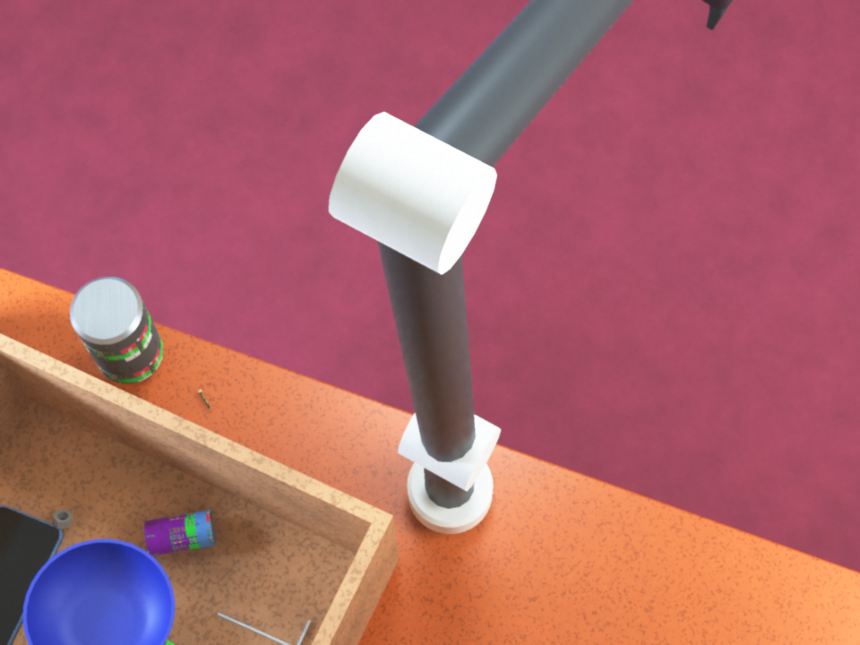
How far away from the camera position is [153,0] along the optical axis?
256.3cm

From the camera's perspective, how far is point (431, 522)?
1519 mm

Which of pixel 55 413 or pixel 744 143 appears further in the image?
pixel 744 143

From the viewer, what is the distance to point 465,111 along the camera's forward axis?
0.871m

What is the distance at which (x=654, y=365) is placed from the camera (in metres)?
2.347

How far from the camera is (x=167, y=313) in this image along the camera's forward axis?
2384 mm

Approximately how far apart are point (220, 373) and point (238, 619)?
240mm

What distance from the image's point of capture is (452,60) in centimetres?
252.0

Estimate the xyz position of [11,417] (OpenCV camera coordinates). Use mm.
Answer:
(-395, 90, 1565)

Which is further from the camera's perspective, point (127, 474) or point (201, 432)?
point (127, 474)

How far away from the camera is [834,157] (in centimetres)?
245.5

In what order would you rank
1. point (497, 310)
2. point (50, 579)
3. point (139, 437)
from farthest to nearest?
point (497, 310) → point (139, 437) → point (50, 579)

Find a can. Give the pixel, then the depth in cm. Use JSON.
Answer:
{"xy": [116, 330], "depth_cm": 149.2}

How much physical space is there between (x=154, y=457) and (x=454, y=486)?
1.002ft

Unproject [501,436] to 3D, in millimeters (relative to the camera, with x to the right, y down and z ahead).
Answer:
(99, 159, 2314)

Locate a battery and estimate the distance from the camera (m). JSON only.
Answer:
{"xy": [180, 533], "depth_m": 1.515}

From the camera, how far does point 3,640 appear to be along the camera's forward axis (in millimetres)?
1508

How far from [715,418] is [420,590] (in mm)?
895

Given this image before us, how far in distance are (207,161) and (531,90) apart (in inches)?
63.43
